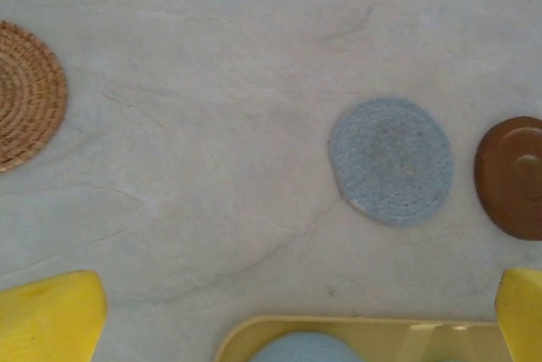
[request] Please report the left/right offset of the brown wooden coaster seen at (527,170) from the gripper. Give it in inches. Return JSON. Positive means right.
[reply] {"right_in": 8.1}
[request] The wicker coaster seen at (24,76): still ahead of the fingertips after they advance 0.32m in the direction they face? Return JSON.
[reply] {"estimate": false}
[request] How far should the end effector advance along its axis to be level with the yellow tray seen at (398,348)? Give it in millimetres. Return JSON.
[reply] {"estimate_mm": 127}
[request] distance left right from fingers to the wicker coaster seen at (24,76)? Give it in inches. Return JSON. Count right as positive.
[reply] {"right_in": -7.2}
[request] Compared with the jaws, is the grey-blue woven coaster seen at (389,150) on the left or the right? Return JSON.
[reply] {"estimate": "right"}
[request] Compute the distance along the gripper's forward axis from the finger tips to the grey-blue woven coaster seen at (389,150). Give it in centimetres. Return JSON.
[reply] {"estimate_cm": 21.4}
